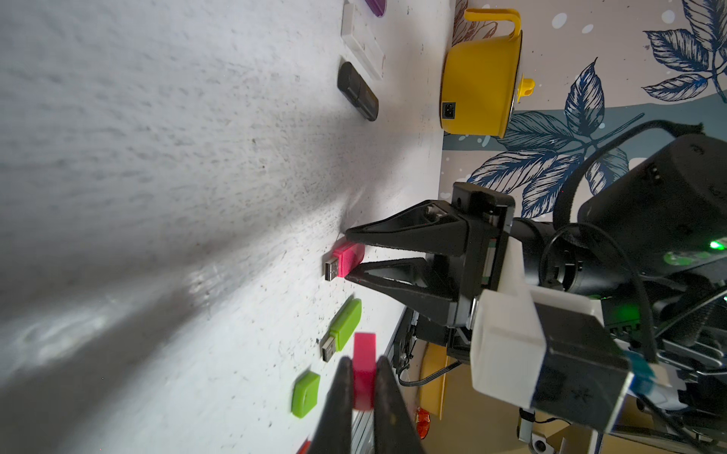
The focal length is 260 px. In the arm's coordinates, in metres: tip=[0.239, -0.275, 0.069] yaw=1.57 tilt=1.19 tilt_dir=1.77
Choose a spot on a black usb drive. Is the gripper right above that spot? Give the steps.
Black usb drive: at (352, 86)
Spot straight below the gripper: (249, 327)
Offset right in the image ≈ 0.087 m
Offset up in the image ≈ 0.107 m
Image right, in the arm's axes = (cos(yaw), sin(yaw)) = (cos(1.57), sin(1.57)) = (0.001, 1.000)
Image up, in the arm's axes = (-sin(yaw), cos(yaw)) = (-1.000, 0.001)
Move = offset right × image right + offset up × image up = 0.087 × (0.001, 1.000) + 0.107 × (-1.000, 0.001) = (-0.107, 0.087) m
Goal = tip + move = (0.239, -0.275) + (-0.107, 0.087) = (0.132, -0.188) m
Length of the move = √((-0.107)² + 0.087²) = 0.138 m
Lined up (within 0.02 m)? 0.138 ≥ 0.02, so no
